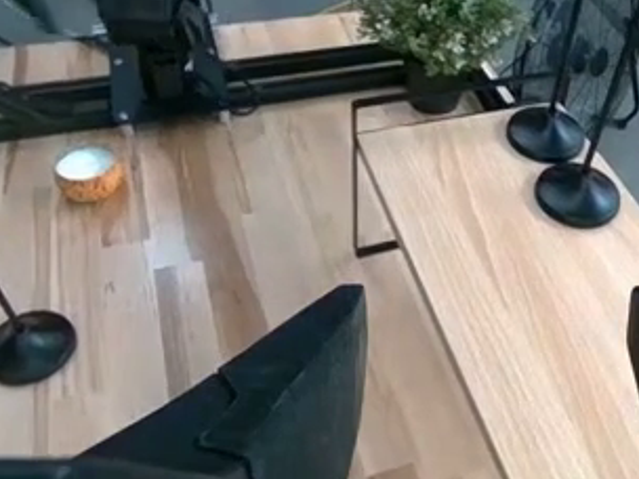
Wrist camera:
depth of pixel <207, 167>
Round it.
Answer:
77 centimetres.
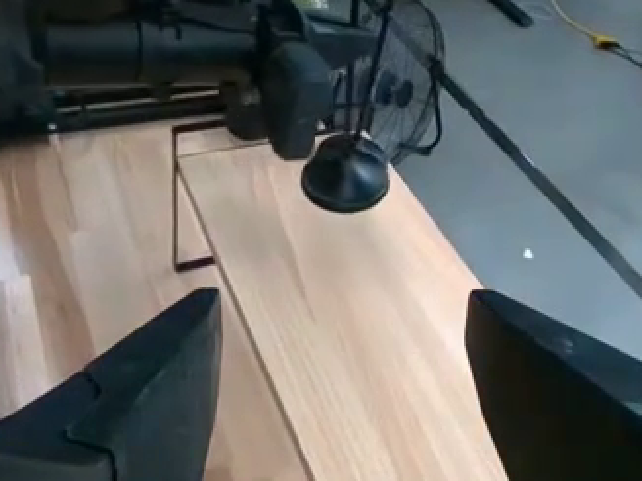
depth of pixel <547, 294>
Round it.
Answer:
194 centimetres.
